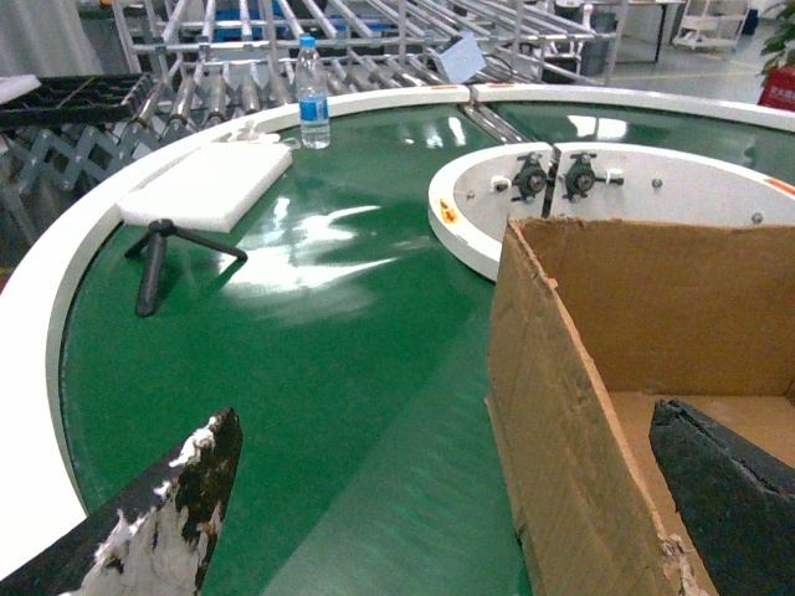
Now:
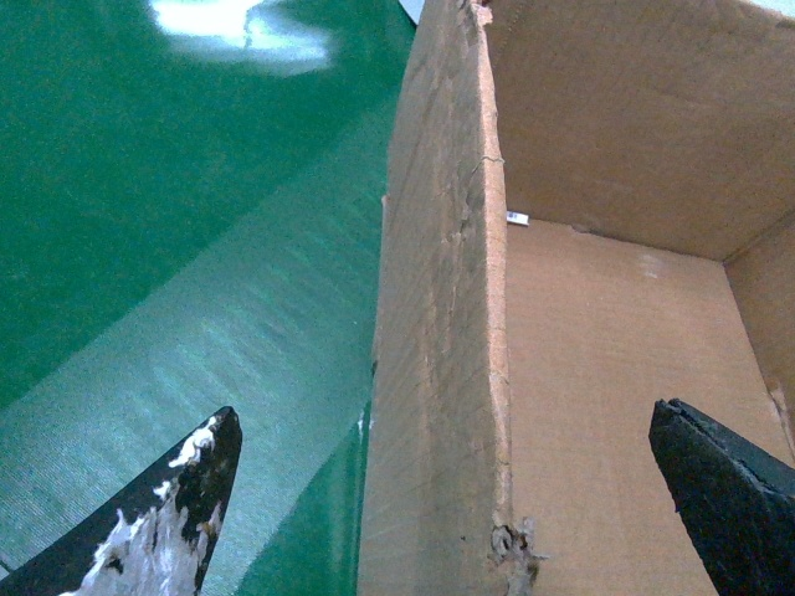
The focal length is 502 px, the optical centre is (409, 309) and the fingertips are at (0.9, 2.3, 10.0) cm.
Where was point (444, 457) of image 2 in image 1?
[616, 537]
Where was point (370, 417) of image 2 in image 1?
[530, 576]
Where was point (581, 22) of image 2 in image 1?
[600, 258]
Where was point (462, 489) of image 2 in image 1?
[635, 541]
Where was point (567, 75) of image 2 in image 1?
[601, 289]
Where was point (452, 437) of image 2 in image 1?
[618, 519]
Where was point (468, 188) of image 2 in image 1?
[577, 378]
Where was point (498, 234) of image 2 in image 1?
[606, 399]
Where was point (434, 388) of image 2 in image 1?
[592, 504]
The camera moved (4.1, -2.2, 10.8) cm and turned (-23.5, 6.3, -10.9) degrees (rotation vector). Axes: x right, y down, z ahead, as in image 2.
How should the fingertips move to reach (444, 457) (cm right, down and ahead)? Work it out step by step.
In image 1: (616, 537)
Lens distortion: small
Corrected for the turn = (616, 537) rotated by (23.5, -6.3, 10.9) degrees = (515, 339)
Shift in y = 339 - 457 = -118 px
Pixels from centre = 339 - 309 = 30 px
Depth = (focal length * move down - pixels from centre * move ahead) / shift = (502 * (-2.2) - 30 * 10.8) / (-118) = (-1104.4 - 324) / (-118) = -1428.4 / (-118) = 12.1 cm
Right of the camera = (x - centre x) * depth / focal length = (444 - 409) * 12.1 / 502 = 0.8 cm
Down from the camera = (y - centre y) * depth / focal length = (457 - 309) * 12.1 / 502 = 3.6 cm
From the fingertips = (right, down, depth) - fingertips = (0.8, 3.6, 12.1) - (0.9, 2.3, 10.0) = (-0.1, 1.3, 2.1) cm
Is that point where the fingertips would close? no
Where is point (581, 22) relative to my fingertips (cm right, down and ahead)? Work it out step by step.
In image 1: (600, 258)
Lens distortion: too large to triangulate
Depth by eye ≈ 26.0 cm
Right of the camera ≈ 9.0 cm
Down from the camera ≈ -15.1 cm
From the fingertips = (right, down, depth) - fingertips = (9.0, -15.1, 26.0) - (0.9, 2.3, 10.0) = (8.1, -17.4, 16.0) cm
Is that point where the fingertips would close? no
